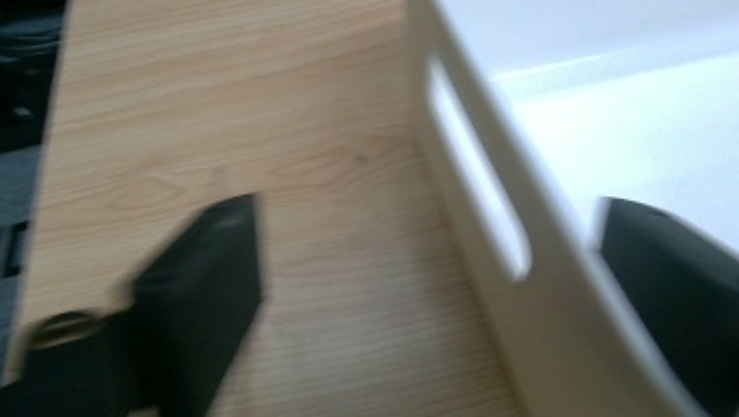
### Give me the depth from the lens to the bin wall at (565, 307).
9.4cm

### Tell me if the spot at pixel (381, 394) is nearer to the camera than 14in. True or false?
true

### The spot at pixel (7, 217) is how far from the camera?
97.8cm

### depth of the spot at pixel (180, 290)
6.5cm

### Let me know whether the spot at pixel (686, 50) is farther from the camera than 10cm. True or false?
true

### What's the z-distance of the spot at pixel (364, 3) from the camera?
27.0cm

